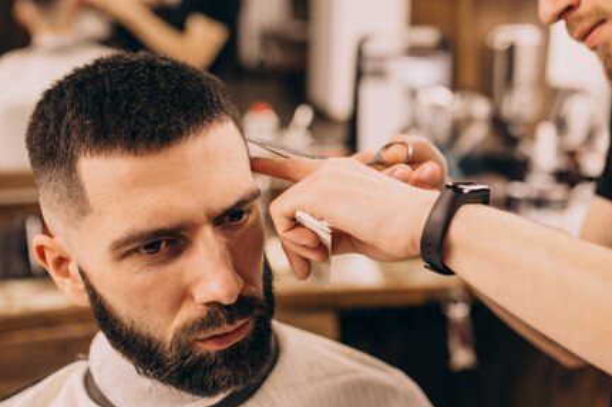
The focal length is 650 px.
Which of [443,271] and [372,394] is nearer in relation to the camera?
[443,271]

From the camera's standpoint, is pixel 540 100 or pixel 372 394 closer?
pixel 372 394

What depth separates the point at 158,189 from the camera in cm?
101

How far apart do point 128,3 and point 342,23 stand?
235 cm

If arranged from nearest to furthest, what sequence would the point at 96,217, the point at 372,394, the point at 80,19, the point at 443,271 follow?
the point at 443,271 < the point at 96,217 < the point at 372,394 < the point at 80,19

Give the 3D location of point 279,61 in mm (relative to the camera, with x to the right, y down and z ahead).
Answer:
(-154, -832, 3853)

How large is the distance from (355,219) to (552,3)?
59 centimetres

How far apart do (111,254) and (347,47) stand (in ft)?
12.2

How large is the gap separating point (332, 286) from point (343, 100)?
130cm

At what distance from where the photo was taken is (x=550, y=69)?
11.2 ft

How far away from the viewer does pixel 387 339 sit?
7.90 ft

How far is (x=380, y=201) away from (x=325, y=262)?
172 millimetres

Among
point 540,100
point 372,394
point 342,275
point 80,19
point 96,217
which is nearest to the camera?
point 96,217

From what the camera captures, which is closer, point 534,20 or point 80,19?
point 80,19

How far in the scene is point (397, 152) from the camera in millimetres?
1097

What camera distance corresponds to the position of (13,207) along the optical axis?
2629 mm

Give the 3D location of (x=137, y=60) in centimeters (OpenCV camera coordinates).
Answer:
(-28, -24, 110)

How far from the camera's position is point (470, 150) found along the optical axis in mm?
2862

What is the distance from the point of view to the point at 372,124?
2822 millimetres

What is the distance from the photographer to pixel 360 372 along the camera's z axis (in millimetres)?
1287

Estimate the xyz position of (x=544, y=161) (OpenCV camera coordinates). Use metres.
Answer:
(1.12, -0.20, 3.04)

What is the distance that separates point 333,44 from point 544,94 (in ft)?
4.79

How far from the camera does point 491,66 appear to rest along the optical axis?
4192 mm
